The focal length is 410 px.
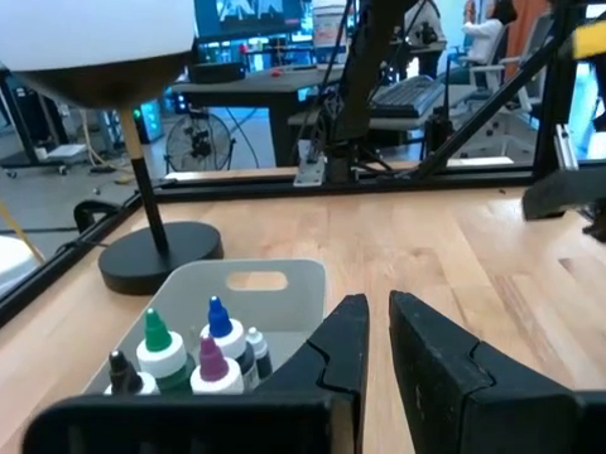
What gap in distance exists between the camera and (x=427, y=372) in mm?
73

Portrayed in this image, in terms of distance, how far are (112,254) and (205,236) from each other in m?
0.12

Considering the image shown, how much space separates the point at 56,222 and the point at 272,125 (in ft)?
8.36

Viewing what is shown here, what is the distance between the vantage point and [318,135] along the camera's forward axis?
0.72m

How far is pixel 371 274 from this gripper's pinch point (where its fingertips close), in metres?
0.39

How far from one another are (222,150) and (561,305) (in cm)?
338.2

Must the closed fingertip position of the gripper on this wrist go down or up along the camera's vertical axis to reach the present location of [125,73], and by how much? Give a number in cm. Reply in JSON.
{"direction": "up", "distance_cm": 16.7}

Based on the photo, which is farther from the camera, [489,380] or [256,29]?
[256,29]

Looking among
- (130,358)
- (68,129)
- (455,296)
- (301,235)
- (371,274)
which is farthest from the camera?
(68,129)

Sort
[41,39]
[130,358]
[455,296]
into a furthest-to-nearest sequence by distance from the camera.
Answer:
[455,296]
[41,39]
[130,358]

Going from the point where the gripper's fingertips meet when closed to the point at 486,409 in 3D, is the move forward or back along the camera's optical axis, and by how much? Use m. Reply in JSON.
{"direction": "back", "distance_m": 0.058}

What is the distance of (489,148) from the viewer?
3.41m

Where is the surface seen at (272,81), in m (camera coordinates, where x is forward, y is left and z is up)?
(1.229, 0.089, 0.433)

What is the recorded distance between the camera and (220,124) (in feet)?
11.61

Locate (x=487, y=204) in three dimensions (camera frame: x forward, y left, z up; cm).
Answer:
(64.7, -30.3, 3.6)

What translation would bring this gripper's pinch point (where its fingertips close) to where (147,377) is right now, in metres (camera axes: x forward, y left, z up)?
(0.126, 0.106, -0.064)

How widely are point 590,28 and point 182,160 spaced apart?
3542 millimetres

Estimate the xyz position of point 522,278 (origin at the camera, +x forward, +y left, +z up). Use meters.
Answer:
(0.453, -0.254, -0.059)

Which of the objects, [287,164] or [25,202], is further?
[25,202]

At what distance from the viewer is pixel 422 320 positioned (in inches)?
3.26

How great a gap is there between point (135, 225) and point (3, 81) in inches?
179.44

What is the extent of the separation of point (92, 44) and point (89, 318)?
283 mm

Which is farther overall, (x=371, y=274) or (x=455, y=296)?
(x=371, y=274)

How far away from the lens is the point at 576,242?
511 mm

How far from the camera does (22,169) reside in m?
4.40

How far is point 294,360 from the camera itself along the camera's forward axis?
6.8cm

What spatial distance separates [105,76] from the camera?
0.40 meters
